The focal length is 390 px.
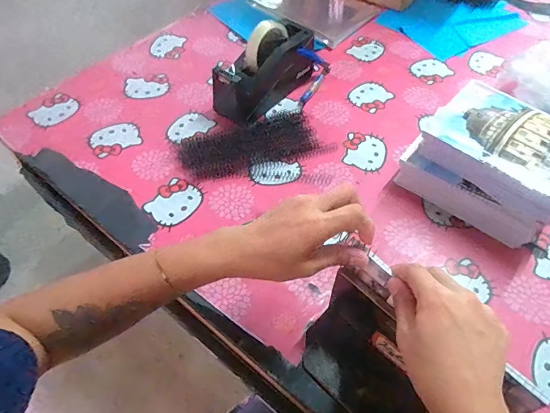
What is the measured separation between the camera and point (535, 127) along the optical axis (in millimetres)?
512

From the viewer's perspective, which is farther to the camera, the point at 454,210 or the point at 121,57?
the point at 121,57

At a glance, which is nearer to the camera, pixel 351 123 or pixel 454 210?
pixel 454 210

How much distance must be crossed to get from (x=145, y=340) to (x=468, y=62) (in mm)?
1229

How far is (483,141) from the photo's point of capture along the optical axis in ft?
1.643

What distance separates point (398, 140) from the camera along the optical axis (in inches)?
25.74

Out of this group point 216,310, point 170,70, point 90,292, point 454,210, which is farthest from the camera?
point 170,70

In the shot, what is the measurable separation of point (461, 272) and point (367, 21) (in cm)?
62.4

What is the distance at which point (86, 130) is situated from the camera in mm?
704

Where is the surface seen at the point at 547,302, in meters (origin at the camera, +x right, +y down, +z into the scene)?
(0.356, 0.126, 0.482)

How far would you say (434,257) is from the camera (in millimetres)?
525

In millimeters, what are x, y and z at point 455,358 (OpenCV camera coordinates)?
(128, 107, 265)

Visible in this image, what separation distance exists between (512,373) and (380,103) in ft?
1.737

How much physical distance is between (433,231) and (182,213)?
0.371 m

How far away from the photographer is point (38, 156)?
26.26 inches

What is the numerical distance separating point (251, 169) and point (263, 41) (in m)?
0.219

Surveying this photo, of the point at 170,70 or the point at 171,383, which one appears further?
the point at 171,383

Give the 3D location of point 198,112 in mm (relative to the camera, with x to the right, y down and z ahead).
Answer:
(-137, -170, 717)

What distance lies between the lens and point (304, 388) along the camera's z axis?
0.436m

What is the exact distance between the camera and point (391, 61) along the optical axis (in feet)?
2.599

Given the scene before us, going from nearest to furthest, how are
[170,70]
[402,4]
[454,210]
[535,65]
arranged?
[454,210] → [535,65] → [170,70] → [402,4]

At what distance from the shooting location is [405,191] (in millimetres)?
595

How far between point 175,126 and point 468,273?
1.727ft
